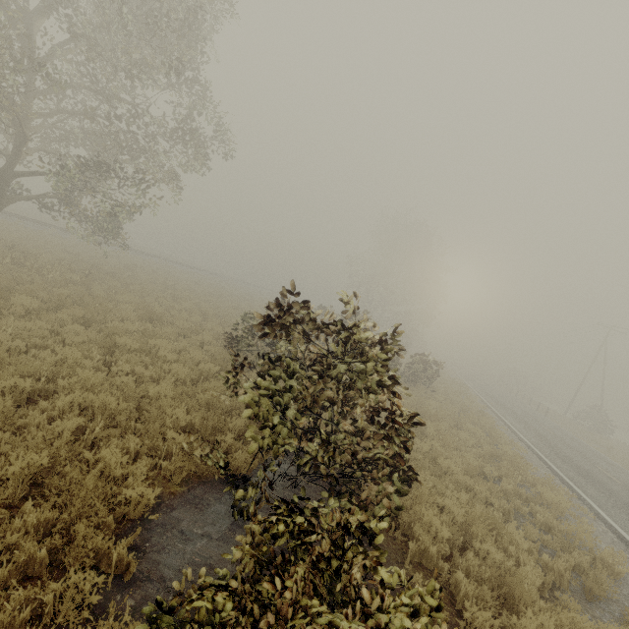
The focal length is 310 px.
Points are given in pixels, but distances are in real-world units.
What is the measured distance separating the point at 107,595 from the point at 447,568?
16.7 feet

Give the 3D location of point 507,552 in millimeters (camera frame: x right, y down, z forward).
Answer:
(3879, 4787, 6316)

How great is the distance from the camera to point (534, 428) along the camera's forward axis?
21125 mm

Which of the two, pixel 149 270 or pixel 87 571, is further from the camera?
pixel 149 270

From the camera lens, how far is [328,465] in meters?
3.81

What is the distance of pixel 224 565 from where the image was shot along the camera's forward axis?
4.16 m

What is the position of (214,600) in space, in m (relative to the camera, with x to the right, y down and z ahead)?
(-0.68, 1.94, 2.13)

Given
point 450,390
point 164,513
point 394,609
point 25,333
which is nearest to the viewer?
point 394,609

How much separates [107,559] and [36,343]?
6.38m

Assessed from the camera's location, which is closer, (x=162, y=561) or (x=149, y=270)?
(x=162, y=561)

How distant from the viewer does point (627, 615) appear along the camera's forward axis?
588 cm

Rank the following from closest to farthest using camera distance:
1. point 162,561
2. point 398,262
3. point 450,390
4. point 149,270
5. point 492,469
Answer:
point 162,561, point 492,469, point 450,390, point 149,270, point 398,262

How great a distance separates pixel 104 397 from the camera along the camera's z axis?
561cm

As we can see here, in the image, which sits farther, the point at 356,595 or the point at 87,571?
the point at 87,571

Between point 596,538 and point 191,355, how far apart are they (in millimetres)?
12436

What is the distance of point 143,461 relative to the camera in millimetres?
5141

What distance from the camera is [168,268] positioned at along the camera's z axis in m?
33.5

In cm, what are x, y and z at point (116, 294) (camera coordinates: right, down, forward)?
(-921, -94, 1463)

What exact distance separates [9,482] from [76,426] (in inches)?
56.1

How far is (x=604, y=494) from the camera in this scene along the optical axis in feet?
39.8

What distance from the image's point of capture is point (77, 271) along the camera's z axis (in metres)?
16.8
